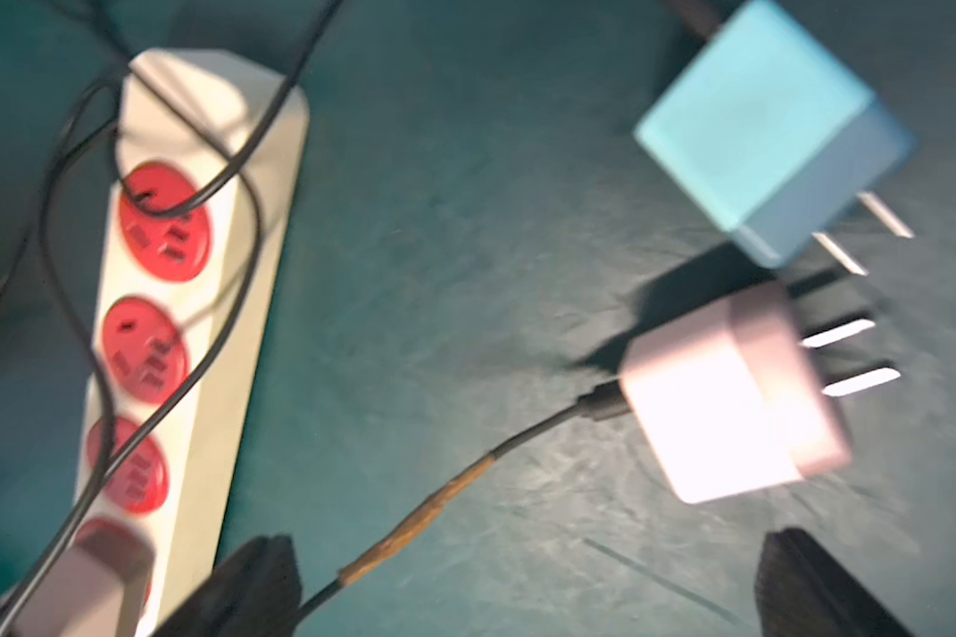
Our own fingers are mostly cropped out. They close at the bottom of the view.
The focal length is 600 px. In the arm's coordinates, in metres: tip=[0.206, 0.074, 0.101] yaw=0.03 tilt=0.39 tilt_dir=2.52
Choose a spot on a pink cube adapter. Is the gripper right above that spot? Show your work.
Pink cube adapter: pixel (730, 406)
Spot straight below the gripper: (616, 376)
Gap right in the picture: about 0.029 m
Gap up in the picture: about -0.001 m
Picture right, in the arm's axes = (cos(yaw), sin(yaw)) = (cos(0.03), sin(0.03)) = (1.000, 0.030)
Picture up, in the arm's axes = (-sin(yaw), cos(yaw)) = (-0.030, 1.000)
Move = gap right * picture right + gap up * picture up = 0.029 * (1.000, 0.030) + (-0.001) * (-0.030, 1.000) = (0.029, 0.000) m
Target = tip + move = (0.206, 0.074) + (0.029, 0.000) = (0.235, 0.074) m
Distance to move = sqrt(0.029^2 + 0.000^2) = 0.029 m
Lined up (within 0.02 m)? 0.029 >= 0.02, so no
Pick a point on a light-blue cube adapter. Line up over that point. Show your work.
Light-blue cube adapter: pixel (766, 129)
Spot straight below the gripper: (616, 376)
Gap right in the picture: about 0.032 m
Gap up in the picture: about 0.062 m
Picture right, in the arm's axes = (cos(yaw), sin(yaw)) = (cos(0.03), sin(0.03)) = (1.000, 0.030)
Picture up, in the arm's axes = (-sin(yaw), cos(yaw)) = (-0.030, 1.000)
Move = gap right * picture right + gap up * picture up = 0.032 * (1.000, 0.030) + 0.062 * (-0.030, 1.000) = (0.030, 0.063) m
Target = tip + move = (0.206, 0.074) + (0.030, 0.063) = (0.236, 0.137) m
Distance to move = sqrt(0.030^2 + 0.063^2) = 0.070 m
Lined up already (within 0.02 m)? 0.070 >= 0.02, so no
